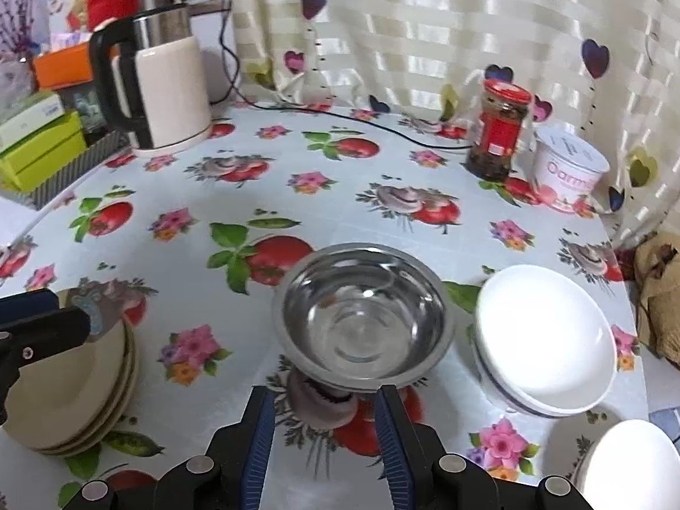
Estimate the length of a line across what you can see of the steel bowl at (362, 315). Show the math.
True size ≈ 12.4 cm
Edge pixels: (276, 332), (449, 301)
Size in the image = √((449 - 276)² + (332 - 301)²) = 176 px
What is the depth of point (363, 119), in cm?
54.4
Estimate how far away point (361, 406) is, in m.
0.24
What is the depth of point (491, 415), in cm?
23.1
